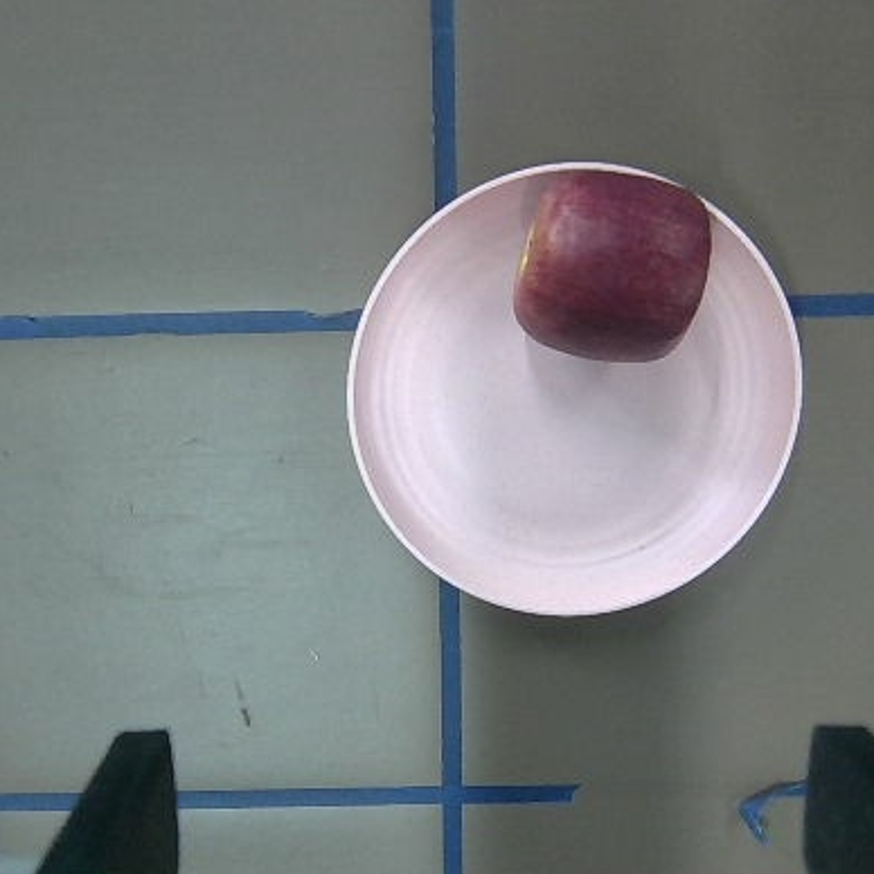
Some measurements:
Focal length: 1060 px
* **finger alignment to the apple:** 5.7 centimeters to the right; 7.5 centimeters up.
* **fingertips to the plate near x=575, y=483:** 33.9 centimeters.
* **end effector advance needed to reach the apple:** 25.7 centimeters.
